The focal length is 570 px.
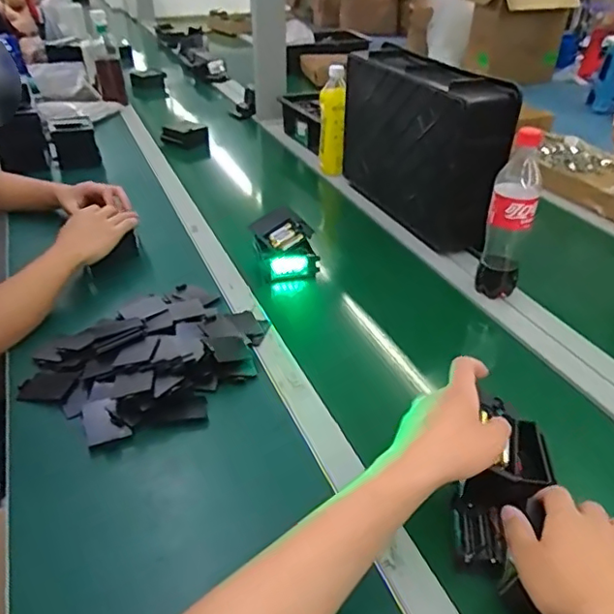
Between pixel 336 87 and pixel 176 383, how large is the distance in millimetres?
813

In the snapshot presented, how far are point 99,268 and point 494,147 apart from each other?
0.646m

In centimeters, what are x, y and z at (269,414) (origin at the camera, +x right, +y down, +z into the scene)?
(-4.3, 12.4, 65.0)

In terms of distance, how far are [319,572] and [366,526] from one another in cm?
5.0

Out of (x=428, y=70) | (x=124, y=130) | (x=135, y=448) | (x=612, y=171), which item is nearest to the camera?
(x=135, y=448)

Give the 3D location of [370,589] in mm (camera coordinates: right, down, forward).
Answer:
(53, 237, 461)

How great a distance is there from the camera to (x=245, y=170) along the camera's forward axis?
68.09 inches

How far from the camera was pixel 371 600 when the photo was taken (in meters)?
0.455

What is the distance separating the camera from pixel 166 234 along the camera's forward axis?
118.0 cm

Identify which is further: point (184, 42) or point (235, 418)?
point (184, 42)

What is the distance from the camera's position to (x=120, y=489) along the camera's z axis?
0.566 m

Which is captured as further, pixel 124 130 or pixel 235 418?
pixel 124 130

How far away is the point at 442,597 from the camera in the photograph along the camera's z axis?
0.466m

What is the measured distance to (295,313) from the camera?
158.1 centimetres

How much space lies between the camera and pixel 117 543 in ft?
1.726

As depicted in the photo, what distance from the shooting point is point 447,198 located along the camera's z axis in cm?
93.0

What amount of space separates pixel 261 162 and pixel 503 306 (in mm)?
1042

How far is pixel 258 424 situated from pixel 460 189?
1.713 ft

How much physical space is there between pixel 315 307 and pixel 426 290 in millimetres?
312

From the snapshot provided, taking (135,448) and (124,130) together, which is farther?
(124,130)

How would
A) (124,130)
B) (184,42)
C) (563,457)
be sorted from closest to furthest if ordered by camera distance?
1. (563,457)
2. (124,130)
3. (184,42)

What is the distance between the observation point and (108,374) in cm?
67.3

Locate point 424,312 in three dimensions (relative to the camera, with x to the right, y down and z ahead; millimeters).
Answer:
(312, 16, 1489)
